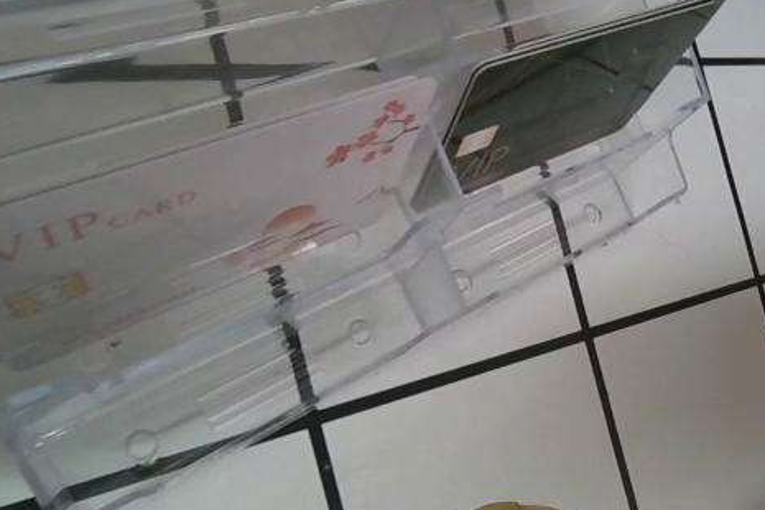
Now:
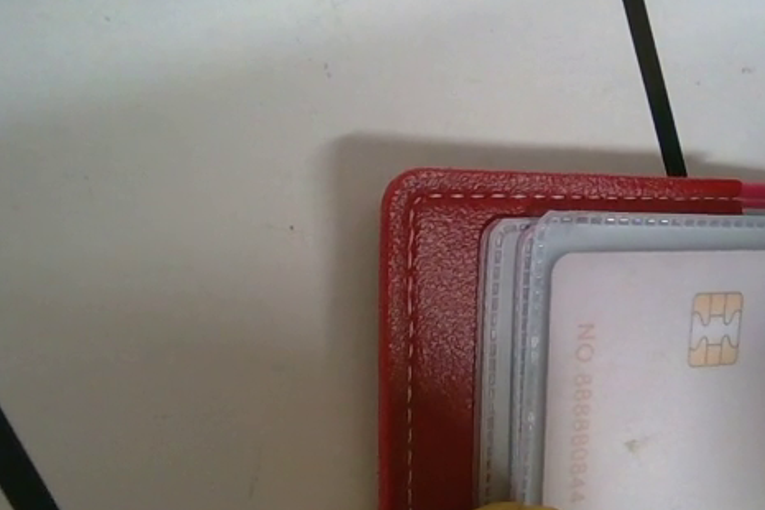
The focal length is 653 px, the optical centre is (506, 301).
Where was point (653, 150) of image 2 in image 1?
[624, 500]
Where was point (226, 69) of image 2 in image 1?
[465, 481]
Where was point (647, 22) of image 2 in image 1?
[620, 443]
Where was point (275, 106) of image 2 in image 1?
[480, 494]
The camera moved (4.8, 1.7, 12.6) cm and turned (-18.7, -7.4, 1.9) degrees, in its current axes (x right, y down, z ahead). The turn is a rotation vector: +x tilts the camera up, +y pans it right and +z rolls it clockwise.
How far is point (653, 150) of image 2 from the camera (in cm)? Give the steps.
Same point in image 1: (624, 500)
Lens distortion: small
Without the rotation = (624, 500) rotated by (18.7, 7.4, -1.9) degrees = (710, 278)
Parallax in y = 278 − 150 = 128 px
Pixels from centre = 278 − 301 = -23 px
Depth = (focal length × move down − pixels from centre × move ahead) / parallax = (653 × 1.7 − (-23) × 12.6) / 128 = (1110.1 − (-289.8)) / 128 = 1399.9 / 128 = 10.9 cm
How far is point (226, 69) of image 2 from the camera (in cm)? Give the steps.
Same point in image 1: (465, 481)
Lens distortion: small
Without the rotation = (465, 481) rotated by (18.7, 7.4, -1.9) degrees = (552, 263)
Parallax in x = 552 − 226 = 326 px
Pixels from centre = 552 − 506 = 46 px
Depth = (focal length × move right − pixels from centre × move ahead) / parallax = (653 × 4.8 − 46 × 12.6) / 326 = (3134.4 − 579.6) / 326 = 2554.8 / 326 = 7.8 cm
